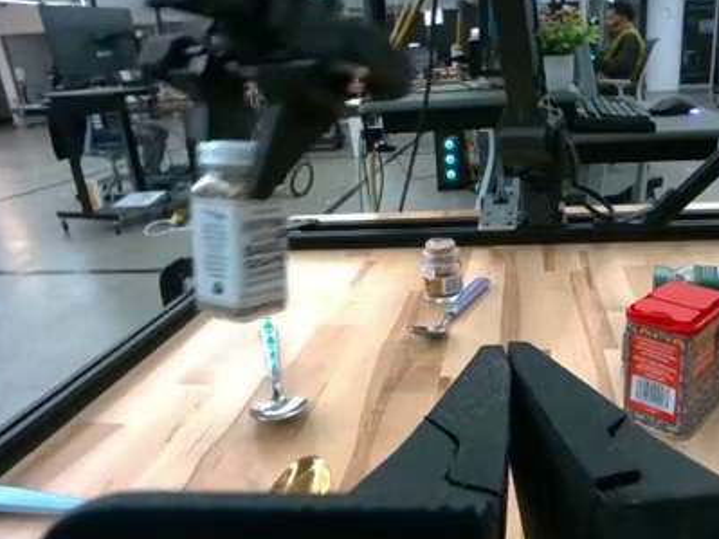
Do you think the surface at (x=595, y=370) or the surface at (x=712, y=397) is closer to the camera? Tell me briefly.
Closer: the surface at (x=712, y=397)
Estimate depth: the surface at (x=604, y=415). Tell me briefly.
Around 72 mm.
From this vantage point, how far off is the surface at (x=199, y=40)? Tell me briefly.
The depth is 394 mm.
